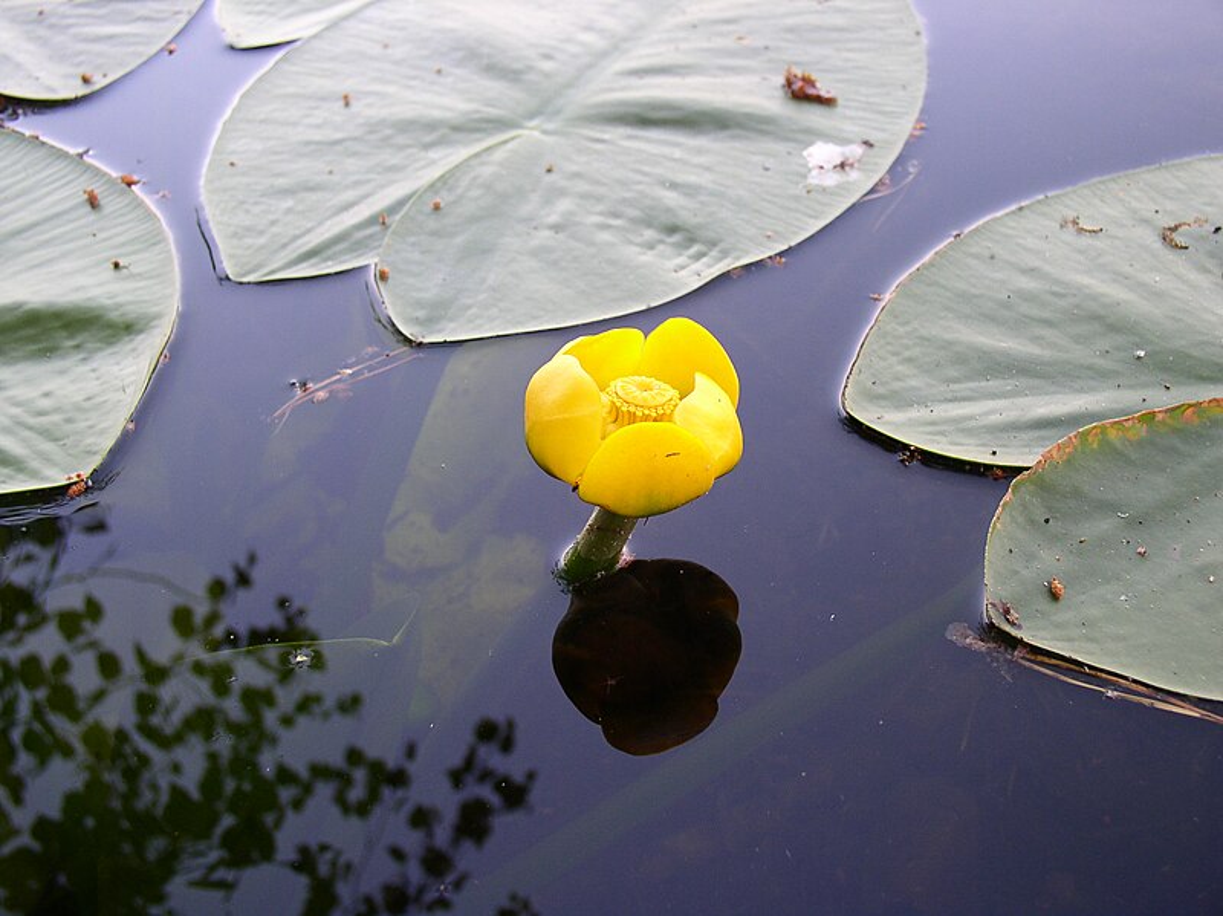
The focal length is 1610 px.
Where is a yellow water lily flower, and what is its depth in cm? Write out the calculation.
Pixel: (636, 416)
Opposite edges: (526, 430), (737, 404)
Span in pixels = sqrt((737 - 526)**2 + (430 - 404)**2) = 213 px
Physical span ~ 4.8 cm
Distance = focal length * physical span / span in pixels = 1610 * 4.8 / 213 = 36.3 cm
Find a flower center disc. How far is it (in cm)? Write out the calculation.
Pixel: (641, 399)
Opposite edges: (607, 399), (678, 399)
Span in pixels = 678 - 607 = 71 px
Physical span ~ 1.6 cm
Distance = focal length * physical span / span in pixels = 1610 * 1.6 / 71 = 36.3 cm
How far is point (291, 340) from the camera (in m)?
0.486
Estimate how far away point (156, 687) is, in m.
0.401
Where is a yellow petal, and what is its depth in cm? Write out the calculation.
Pixel: (647, 470)
Opposite edges: (581, 483), (711, 459)
Span in pixels = sqrt((711 - 581)**2 + (483 - 459)**2) = 132 px
Physical span ~ 2.9 cm
Distance = focal length * physical span / span in pixels = 1610 * 2.9 / 132 = 35.4 cm
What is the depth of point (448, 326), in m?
0.471
